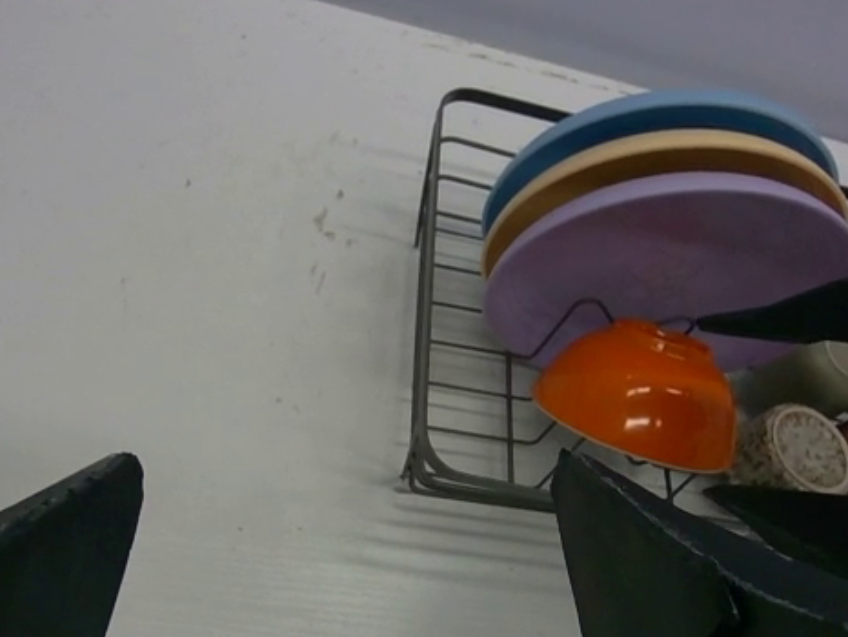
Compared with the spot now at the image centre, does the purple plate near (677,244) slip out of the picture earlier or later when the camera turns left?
earlier
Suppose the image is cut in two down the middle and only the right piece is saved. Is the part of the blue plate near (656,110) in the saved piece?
yes
